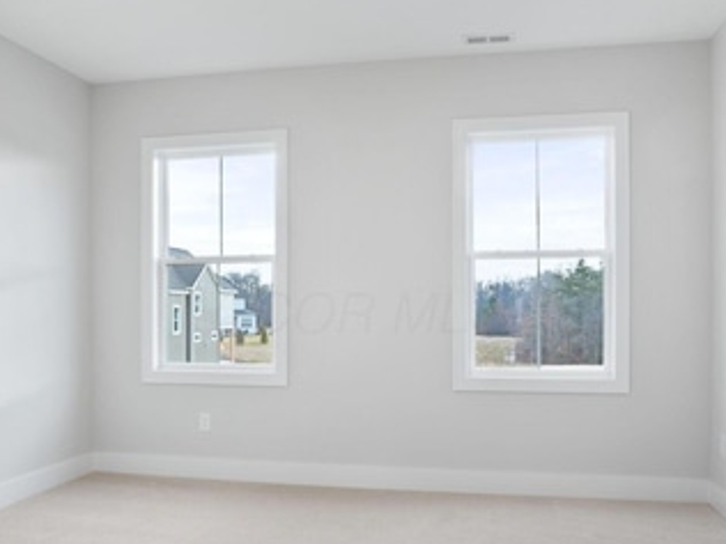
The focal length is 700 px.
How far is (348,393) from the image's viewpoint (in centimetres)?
462

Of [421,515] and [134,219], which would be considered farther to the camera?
[134,219]

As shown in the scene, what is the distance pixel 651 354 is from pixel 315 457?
2246 mm

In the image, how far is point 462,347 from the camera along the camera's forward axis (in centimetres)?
448

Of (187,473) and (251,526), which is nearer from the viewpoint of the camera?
(251,526)

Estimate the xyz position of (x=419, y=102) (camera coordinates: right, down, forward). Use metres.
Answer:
(0.37, -1.09, 4.62)

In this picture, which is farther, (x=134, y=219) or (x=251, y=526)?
(x=134, y=219)

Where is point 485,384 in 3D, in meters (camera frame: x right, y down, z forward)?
(0.78, 0.73, 4.42)

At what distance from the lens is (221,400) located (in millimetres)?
4786

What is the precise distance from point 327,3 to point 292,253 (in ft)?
5.39

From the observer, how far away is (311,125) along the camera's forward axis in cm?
475

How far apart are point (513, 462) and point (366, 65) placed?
2.75 m

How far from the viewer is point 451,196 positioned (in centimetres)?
455

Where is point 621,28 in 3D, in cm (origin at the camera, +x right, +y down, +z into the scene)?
(149, -139, 413)

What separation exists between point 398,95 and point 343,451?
7.80 feet

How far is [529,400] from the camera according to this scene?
14.4 ft

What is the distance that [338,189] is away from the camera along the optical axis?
469 cm

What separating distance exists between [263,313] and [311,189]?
920 mm

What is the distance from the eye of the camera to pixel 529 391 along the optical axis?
4.37 m

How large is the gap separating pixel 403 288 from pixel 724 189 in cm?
196

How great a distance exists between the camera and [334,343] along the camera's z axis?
4654 millimetres
